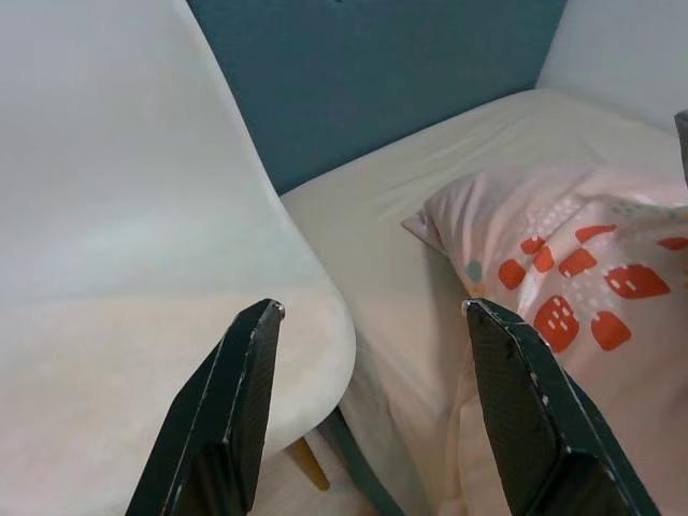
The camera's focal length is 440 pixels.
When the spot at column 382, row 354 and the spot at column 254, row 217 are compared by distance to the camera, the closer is the spot at column 382, row 354.
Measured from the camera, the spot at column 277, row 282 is 59.4 centimeters away.
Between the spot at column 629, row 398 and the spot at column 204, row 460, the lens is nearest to the spot at column 204, row 460.
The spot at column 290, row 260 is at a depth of 61.7 centimeters.
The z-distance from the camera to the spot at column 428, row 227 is 68.3 centimeters.
